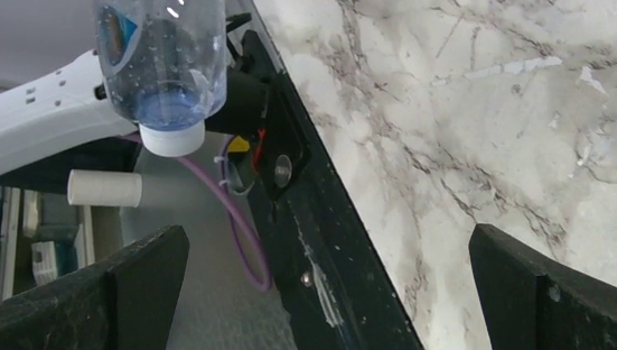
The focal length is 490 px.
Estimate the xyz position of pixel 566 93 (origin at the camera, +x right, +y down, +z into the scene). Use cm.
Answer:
(12.9, -4.1, 23.2)

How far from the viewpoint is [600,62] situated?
219 mm

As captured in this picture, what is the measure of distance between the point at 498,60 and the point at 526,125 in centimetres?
4.4

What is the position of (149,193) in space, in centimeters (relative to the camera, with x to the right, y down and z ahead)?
(-25.9, 3.0, 81.9)

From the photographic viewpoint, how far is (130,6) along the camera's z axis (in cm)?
19.9

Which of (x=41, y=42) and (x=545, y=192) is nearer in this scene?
(x=545, y=192)

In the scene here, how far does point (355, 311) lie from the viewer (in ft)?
1.168

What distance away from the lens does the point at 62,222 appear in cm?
230.2

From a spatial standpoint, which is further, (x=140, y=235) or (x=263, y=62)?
(x=140, y=235)

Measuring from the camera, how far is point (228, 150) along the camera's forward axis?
55.9 centimetres

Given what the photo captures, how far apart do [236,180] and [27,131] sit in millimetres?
200

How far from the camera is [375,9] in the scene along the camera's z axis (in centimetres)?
36.6

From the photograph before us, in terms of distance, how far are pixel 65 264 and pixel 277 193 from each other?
209.7 centimetres

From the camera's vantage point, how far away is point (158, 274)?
5.13 inches

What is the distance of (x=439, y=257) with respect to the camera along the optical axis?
0.292 meters

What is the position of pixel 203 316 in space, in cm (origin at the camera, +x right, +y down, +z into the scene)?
(-12.4, 16.9, 58.9)

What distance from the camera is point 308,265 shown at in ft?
1.336

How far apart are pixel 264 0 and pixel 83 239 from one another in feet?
6.643

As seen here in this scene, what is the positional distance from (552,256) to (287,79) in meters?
0.307

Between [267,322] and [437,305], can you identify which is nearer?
[437,305]

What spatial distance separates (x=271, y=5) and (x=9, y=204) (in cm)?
216.9

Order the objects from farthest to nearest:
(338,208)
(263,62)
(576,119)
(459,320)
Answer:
(263,62)
(338,208)
(459,320)
(576,119)

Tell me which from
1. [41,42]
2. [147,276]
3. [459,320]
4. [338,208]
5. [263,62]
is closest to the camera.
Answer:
[147,276]
